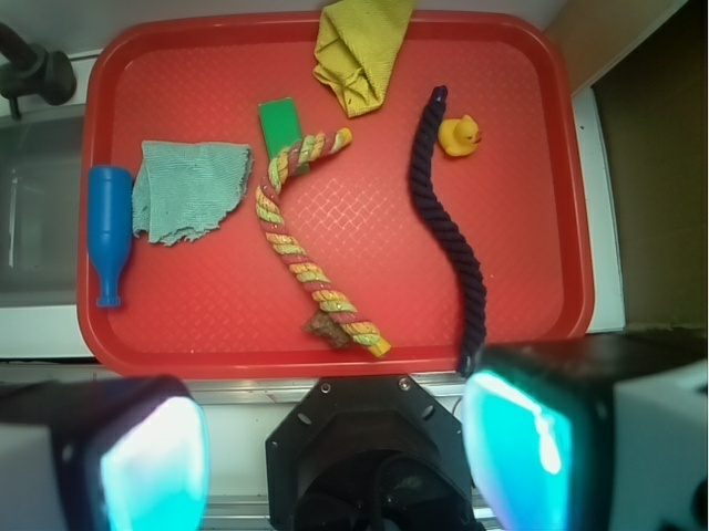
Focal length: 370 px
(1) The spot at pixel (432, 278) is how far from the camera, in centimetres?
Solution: Approx. 29.2 cm
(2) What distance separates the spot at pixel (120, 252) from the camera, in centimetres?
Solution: Approx. 27.2 cm
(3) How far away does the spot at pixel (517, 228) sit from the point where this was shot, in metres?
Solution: Approx. 0.297 m
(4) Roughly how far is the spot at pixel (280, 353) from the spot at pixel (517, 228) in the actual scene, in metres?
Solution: Approx. 0.217 m
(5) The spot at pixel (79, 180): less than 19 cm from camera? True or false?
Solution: False
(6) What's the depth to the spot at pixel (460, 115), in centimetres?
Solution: Approx. 30.6 cm
